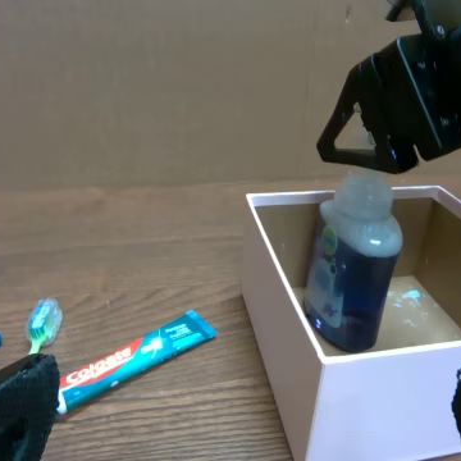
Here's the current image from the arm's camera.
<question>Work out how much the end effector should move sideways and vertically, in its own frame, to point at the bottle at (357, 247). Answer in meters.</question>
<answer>Move 0.072 m right and 0.065 m down.</answer>
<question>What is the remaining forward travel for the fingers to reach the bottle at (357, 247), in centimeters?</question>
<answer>18.4 cm in the pointing direction.</answer>
